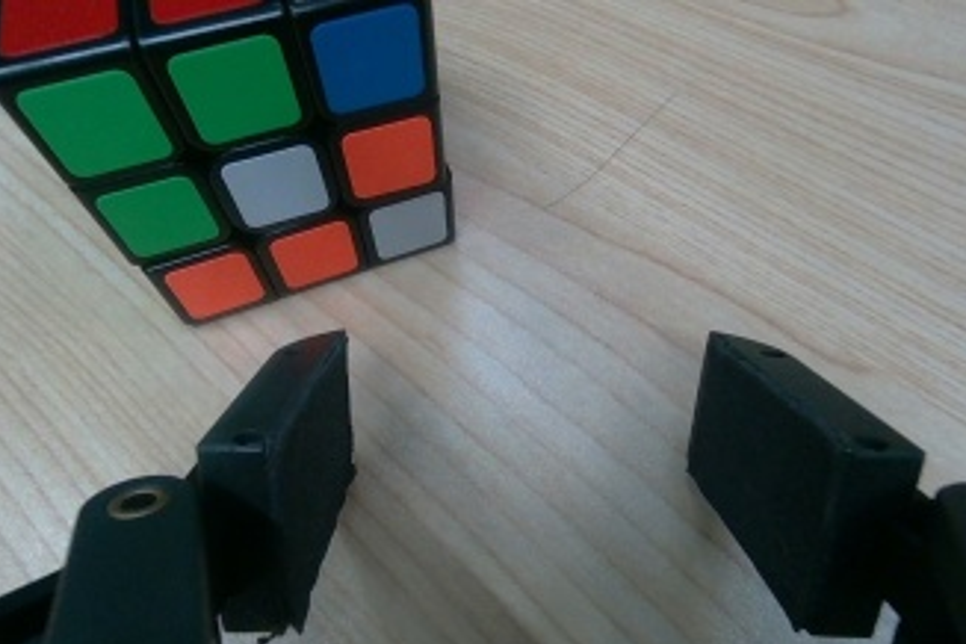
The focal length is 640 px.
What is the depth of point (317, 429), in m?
0.075
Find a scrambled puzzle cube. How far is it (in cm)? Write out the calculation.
Location: (228, 119)
Opposite edges: (51, 161), (441, 161)
Span in pixels = 441 - 51 = 390 px
Actual span ~ 5.4 cm
Depth = focal length * actual span / span in pixels = 640 * 5.4 / 390 = 8.9 cm
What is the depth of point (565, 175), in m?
0.139
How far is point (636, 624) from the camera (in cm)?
9.5
